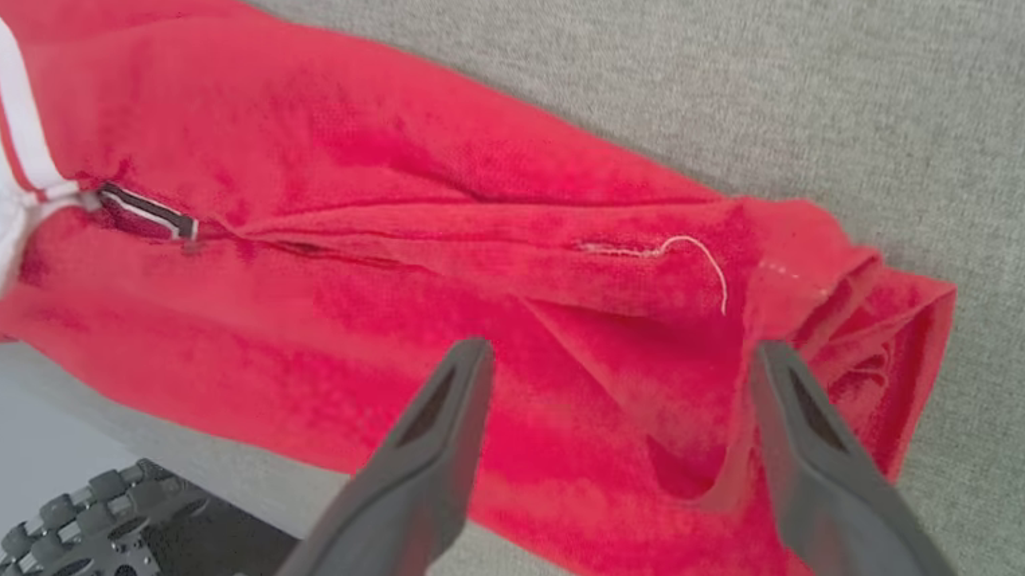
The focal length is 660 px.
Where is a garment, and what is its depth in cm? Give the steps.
Position in the image: (290, 147)
Edge pixels: (293, 458), (447, 68)
Apparent span = √((447 - 293)² + (458 - 68)²) = 419 px
Physical span ≈ 13.1 cm
Distance = focal length · physical span / apparent span = 660 · 13.1 / 419 = 20.6 cm
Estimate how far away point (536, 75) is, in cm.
19.6
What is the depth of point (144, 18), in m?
0.23
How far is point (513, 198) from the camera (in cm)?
18.3
